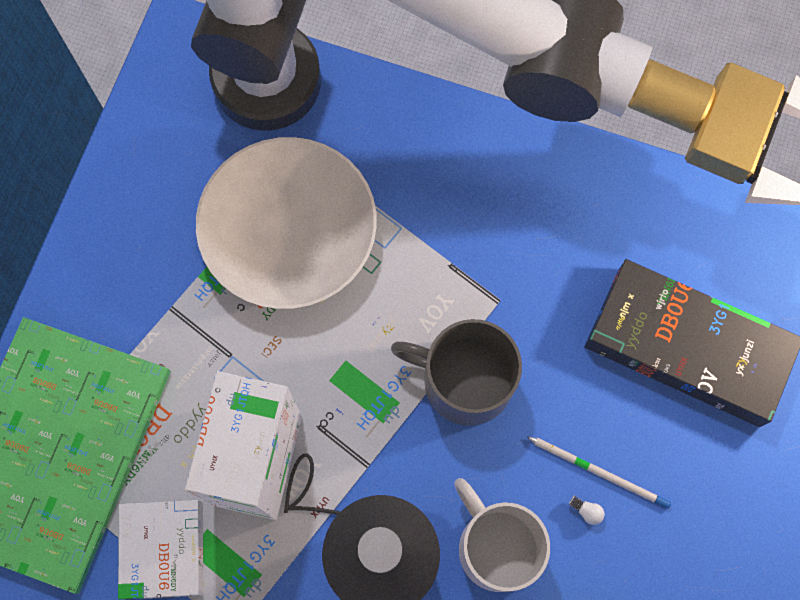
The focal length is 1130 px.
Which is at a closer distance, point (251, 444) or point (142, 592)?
point (251, 444)

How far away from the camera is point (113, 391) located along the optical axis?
109.1 centimetres

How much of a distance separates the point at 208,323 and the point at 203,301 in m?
0.023

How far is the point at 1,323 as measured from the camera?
5.203ft

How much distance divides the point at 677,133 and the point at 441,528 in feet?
4.359

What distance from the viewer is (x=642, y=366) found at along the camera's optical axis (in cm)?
109.2

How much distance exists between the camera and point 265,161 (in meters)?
1.144

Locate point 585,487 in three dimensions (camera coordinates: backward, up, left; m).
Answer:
(-1.087, -0.180, -0.178)

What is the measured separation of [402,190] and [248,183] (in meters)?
0.157

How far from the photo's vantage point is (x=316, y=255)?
113.9cm

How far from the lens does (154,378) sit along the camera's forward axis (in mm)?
1095

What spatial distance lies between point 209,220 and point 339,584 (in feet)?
1.434

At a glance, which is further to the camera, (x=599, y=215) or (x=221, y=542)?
(x=599, y=215)

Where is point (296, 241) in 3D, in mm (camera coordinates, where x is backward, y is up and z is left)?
(-1143, 59, 104)

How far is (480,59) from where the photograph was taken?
222.4 centimetres

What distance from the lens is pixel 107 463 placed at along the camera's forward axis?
3.521ft

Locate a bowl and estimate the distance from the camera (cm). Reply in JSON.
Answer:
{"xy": [286, 223], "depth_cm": 114.8}
